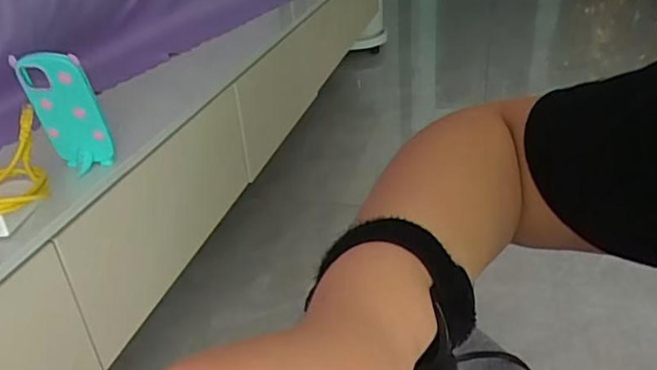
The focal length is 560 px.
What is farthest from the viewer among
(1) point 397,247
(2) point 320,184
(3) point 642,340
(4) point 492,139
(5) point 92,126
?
(2) point 320,184

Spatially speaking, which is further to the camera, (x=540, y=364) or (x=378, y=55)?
(x=378, y=55)

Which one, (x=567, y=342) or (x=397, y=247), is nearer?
(x=397, y=247)

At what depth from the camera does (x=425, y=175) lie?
0.324 metres

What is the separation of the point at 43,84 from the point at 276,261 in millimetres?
752

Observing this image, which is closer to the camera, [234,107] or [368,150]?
[234,107]

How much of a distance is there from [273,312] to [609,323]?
640 mm

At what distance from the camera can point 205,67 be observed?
1259mm

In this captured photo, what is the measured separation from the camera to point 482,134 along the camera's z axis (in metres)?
0.330

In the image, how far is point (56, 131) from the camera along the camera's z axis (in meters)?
0.705

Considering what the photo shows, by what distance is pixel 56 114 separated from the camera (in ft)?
2.257

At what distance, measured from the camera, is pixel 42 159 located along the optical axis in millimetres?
726

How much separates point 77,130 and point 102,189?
3.58 inches

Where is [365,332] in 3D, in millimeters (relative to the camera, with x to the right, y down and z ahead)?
(12, 48, 180)

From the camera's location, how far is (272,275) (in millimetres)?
1242

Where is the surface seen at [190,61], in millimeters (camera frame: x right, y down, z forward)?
(-297, -266, 1193)

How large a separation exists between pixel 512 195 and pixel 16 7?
81.1cm

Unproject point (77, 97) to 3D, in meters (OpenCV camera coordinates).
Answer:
(-0.303, -0.106, 0.672)

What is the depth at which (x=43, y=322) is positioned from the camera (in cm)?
66.6

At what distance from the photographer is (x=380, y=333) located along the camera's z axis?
185 mm

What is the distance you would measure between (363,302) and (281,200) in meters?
1.354

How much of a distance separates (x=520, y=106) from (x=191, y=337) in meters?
0.880

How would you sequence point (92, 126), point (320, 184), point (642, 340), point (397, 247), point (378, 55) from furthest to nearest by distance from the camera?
point (378, 55)
point (320, 184)
point (642, 340)
point (92, 126)
point (397, 247)
